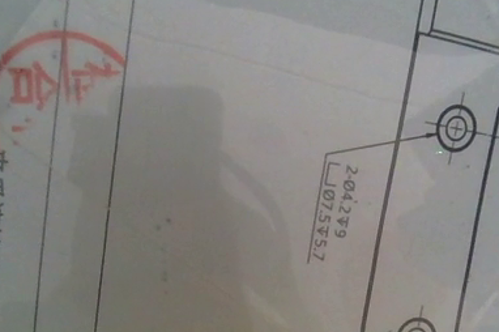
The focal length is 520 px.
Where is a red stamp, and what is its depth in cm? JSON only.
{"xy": [52, 68], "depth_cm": 8.2}
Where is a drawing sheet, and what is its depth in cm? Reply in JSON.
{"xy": [171, 177], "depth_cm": 8.8}
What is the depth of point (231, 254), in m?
0.092
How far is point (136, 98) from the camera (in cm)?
8.5
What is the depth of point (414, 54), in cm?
9.5
